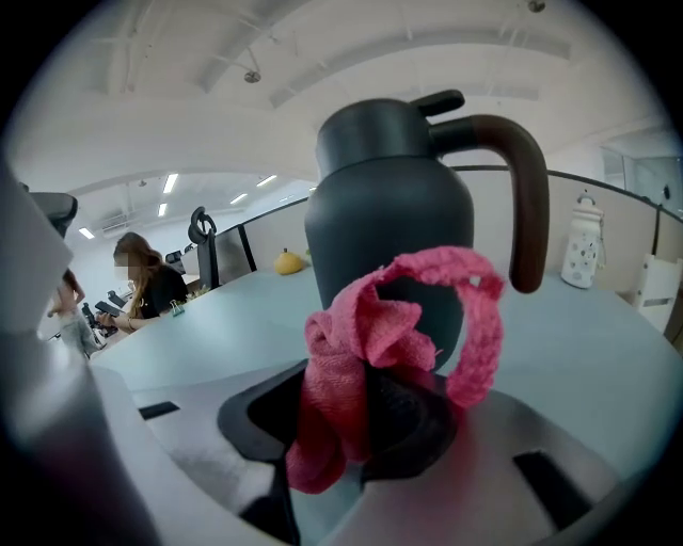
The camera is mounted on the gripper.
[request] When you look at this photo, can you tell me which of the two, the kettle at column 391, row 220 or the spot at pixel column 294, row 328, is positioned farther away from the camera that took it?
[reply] spot at pixel column 294, row 328
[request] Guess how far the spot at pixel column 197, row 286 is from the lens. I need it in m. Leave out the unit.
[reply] 0.956
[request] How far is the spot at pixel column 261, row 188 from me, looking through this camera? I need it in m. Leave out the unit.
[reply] 4.960
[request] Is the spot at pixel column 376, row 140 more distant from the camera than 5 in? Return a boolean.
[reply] False
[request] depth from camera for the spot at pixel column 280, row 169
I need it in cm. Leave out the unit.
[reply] 278.4
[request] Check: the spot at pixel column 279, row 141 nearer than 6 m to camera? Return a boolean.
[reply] True
